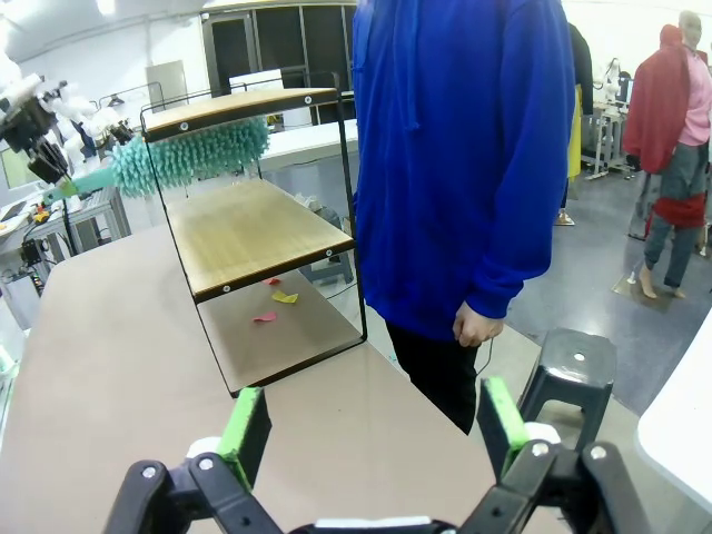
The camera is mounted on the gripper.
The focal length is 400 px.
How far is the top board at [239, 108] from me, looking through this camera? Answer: Estimated at 35.4 centimeters.
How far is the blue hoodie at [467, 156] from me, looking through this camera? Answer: Estimated at 54.5 centimeters.
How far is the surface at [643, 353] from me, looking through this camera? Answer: Estimated at 147.9 centimeters.
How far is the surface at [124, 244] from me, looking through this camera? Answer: Estimated at 100.4 centimeters.
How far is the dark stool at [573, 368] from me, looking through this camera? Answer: Estimated at 103.3 centimeters.
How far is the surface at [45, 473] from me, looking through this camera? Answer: Estimated at 36.9 centimeters.
